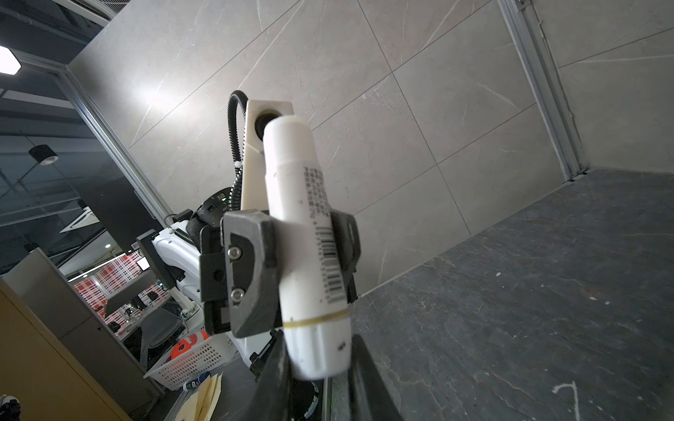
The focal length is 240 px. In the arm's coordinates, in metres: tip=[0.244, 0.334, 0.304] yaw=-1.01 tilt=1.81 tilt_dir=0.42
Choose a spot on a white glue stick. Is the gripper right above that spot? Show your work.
White glue stick: at (312, 294)
Where the gripper would land: (319, 345)
Offset right in the picture ≈ 0.012 m (measured in the arm's xy plane; from this camera angle, the point appears left of the landing spot)
Offset up in the picture ≈ -0.011 m (measured in the arm's xy plane; from this camera angle, the point appears above the landing spot)
Picture right, in the arm's axes = (cos(yaw), sin(yaw)) = (cos(-1.01), sin(-1.01)) = (0.532, -0.847)
Picture up, in the arm's axes = (-sin(yaw), cos(yaw)) = (0.847, 0.532)
Move = offset right * picture right + offset up * picture up = 0.012 * (0.532, -0.847) + (-0.011) * (0.847, 0.532) = (-0.003, -0.016) m
Target = tip + move = (0.244, 0.334) + (-0.003, -0.016) = (0.241, 0.318) m
Length of the move = sqrt((-0.003)^2 + (-0.016)^2) = 0.016 m
Lined up (within 0.02 m)? 0.016 < 0.02, so yes
